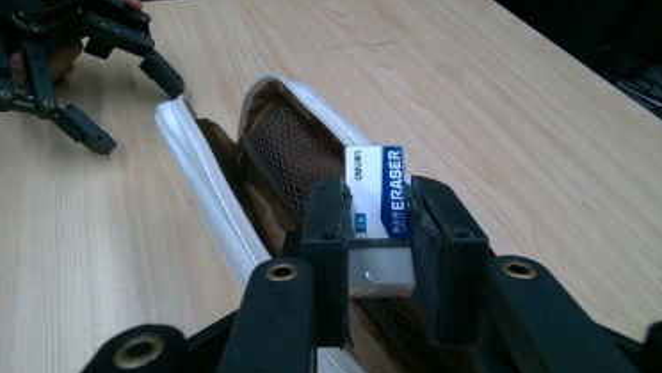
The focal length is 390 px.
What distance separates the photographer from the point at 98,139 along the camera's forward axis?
287 mm

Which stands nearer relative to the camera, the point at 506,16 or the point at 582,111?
the point at 582,111

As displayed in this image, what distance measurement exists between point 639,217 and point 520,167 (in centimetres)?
10.1

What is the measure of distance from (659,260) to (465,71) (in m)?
0.25

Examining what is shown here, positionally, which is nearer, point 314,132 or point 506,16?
point 314,132

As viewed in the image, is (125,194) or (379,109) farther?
(379,109)

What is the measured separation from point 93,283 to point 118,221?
46 millimetres

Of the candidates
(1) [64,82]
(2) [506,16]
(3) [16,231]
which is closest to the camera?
(3) [16,231]

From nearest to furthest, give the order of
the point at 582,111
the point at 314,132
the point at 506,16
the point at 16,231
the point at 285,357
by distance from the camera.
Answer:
the point at 285,357 → the point at 314,132 → the point at 16,231 → the point at 582,111 → the point at 506,16

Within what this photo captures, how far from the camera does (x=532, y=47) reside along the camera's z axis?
1.562ft

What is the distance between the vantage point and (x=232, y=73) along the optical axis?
15.21 inches

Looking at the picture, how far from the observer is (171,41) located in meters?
0.41

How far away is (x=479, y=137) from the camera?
1.163 ft

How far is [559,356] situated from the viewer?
48mm

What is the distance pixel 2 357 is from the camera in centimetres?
21.1

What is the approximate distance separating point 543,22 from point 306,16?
4.599 ft

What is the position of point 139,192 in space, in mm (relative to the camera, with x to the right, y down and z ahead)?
(-138, 4, 285)

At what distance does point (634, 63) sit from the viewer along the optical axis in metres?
1.58

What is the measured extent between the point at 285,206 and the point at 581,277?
0.702ft

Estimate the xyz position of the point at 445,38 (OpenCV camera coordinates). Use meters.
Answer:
(0.142, -0.184, 0.470)

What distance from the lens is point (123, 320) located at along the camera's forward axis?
225 mm

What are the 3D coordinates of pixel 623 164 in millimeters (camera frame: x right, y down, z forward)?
(275, -21, 349)

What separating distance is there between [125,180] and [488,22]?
476 mm
